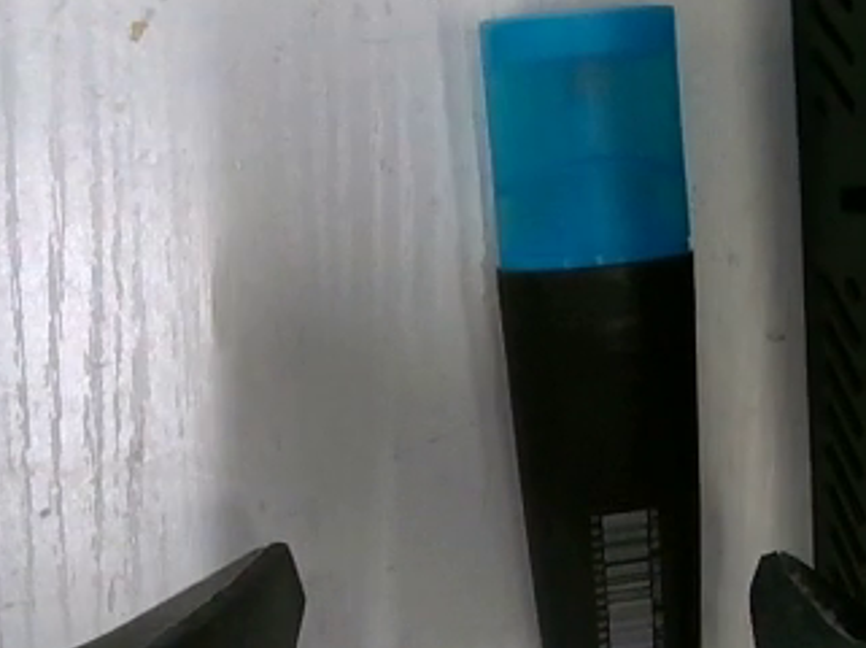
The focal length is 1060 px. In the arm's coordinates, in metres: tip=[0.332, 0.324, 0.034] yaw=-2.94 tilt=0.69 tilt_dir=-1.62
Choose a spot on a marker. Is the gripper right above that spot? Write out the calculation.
Marker: pixel (594, 414)
Spot straight below the gripper: (507, 542)
Offset right in the image ≈ 0.010 m
Offset up in the image ≈ 0.023 m
Image right, in the arm's axes = (cos(yaw), sin(yaw)) = (cos(-2.94), sin(-2.94)) = (-0.980, -0.200)
Image up, in the arm's axes = (-sin(yaw), cos(yaw)) = (0.200, -0.980)
Move = offset right * image right + offset up * image up = 0.010 * (-0.980, -0.200) + 0.023 * (0.200, -0.980) = (-0.005, -0.025) m
Goal = tip + move = (0.332, 0.324) + (-0.005, -0.025) = (0.327, 0.299) m
Distance to move = sqrt((-0.005)^2 + (-0.025)^2) = 0.025 m
Lined up (within 0.02 m)? 0.025 >= 0.02, so no
